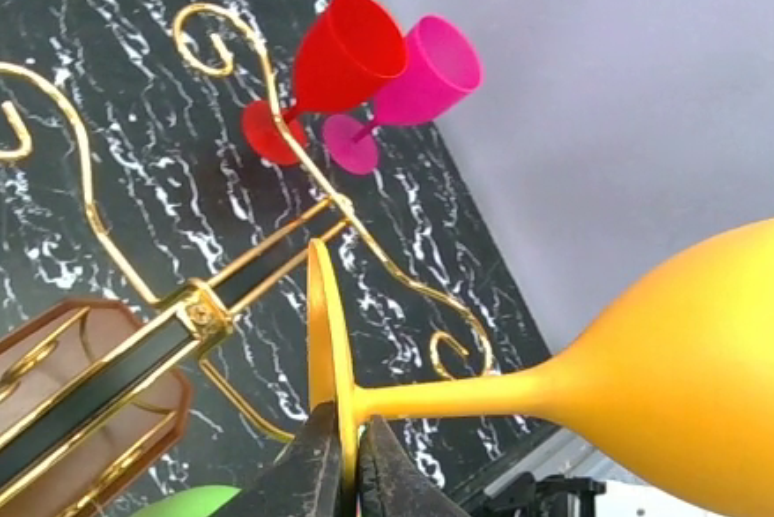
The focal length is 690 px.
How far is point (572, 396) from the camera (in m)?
0.158
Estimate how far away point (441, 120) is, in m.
0.898
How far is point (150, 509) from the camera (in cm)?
38.7
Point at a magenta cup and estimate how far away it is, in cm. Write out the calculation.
Position in the image: (441, 73)
Opposite edges: (338, 164), (464, 38)
Size in the image = sqrt((464 - 338)**2 + (164 - 38)**2) = 178 px
Physical size ~ 18.3 cm
Distance from the camera = focal length * physical size / size in the image = 690 * 18.3 / 178 = 70.9 cm
